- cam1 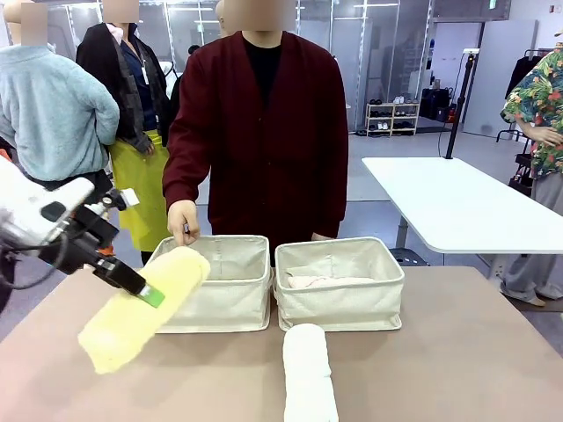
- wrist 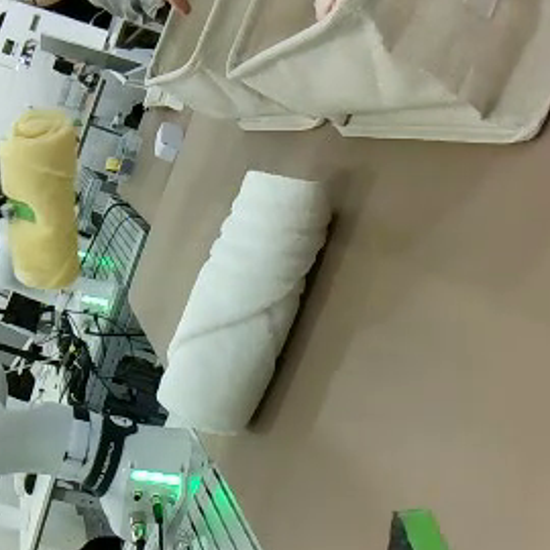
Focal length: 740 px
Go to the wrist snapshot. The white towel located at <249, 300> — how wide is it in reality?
8.5 cm.
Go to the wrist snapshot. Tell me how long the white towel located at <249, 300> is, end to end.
21.4 cm.
